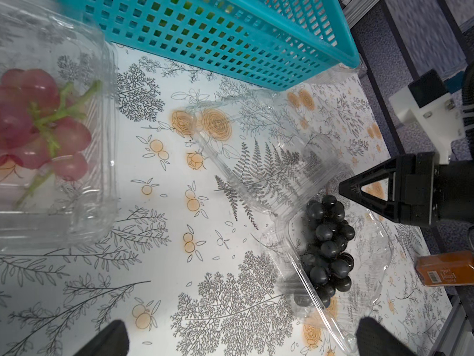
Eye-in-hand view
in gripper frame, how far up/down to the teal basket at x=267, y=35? 11.4 centimeters up
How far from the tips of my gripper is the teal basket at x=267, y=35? 24.6 centimeters
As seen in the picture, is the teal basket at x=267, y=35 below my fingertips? no
